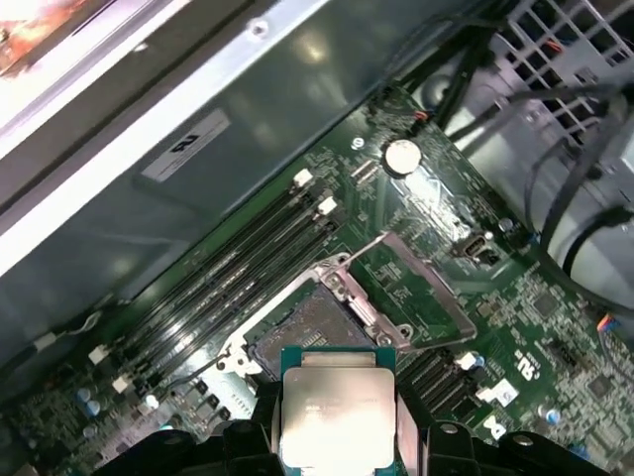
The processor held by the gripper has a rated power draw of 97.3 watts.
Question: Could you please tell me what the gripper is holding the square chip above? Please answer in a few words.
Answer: The green circuit board

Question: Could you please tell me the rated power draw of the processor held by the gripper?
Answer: The processor's rated power draw is 97.3 watts.

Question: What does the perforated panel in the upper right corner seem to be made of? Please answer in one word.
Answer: Metal

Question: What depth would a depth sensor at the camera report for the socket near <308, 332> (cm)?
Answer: 22.8 centimetres.

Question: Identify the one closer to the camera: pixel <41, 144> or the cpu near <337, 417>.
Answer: Pixel <41, 144>.

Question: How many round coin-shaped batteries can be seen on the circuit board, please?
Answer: There is one round coin-shaped battery on the circuit board.

